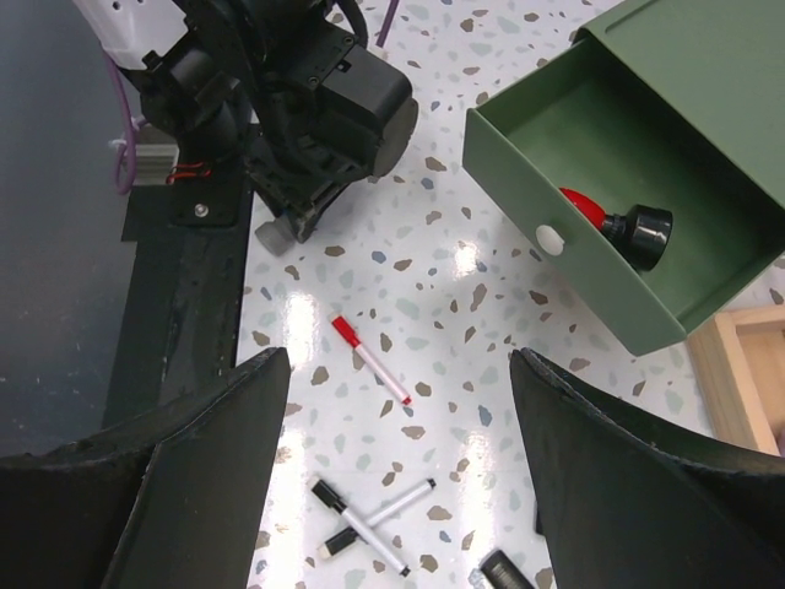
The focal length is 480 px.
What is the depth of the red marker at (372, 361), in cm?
44.3
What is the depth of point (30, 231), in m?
0.492
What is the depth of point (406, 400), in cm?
44.2
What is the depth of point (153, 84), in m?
0.391
